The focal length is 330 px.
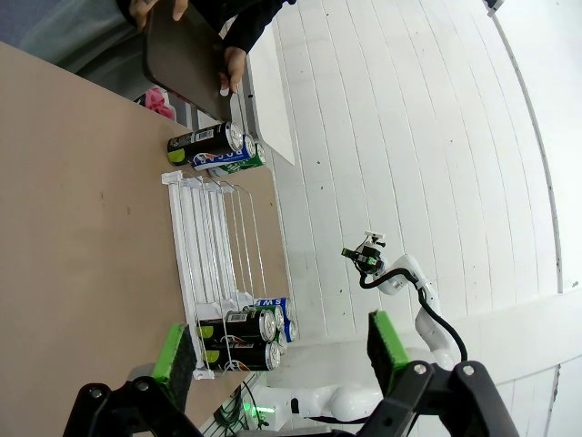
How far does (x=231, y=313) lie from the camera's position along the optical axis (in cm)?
56.3

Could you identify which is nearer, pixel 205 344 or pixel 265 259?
pixel 205 344

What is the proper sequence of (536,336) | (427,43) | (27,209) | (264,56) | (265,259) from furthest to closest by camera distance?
(427,43)
(536,336)
(264,56)
(265,259)
(27,209)

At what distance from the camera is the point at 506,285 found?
182.8cm

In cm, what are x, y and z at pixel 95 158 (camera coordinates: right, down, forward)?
(-26.8, -8.7, 39.5)

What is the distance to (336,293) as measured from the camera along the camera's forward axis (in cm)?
211.3

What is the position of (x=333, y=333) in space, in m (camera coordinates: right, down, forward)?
(0.290, 0.748, 2.114)

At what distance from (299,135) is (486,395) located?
87.19 inches

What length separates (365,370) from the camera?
2030 millimetres

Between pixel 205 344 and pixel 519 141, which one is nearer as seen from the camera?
pixel 205 344

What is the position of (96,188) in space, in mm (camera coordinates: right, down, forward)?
(-263, -46, 394)

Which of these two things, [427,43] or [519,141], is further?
[427,43]

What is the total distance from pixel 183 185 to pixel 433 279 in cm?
181.6

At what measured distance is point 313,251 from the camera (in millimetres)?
2153

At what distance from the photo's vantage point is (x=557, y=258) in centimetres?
173.0

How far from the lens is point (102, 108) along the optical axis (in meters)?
0.411

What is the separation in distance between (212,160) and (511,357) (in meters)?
2.233

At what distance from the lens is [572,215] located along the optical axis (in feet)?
5.557

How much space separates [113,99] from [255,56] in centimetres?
102.2

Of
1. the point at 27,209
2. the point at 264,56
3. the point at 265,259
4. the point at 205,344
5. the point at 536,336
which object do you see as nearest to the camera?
the point at 27,209

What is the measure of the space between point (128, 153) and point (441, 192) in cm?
193.9

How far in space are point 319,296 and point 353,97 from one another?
4.473ft

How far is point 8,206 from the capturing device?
10.02 inches
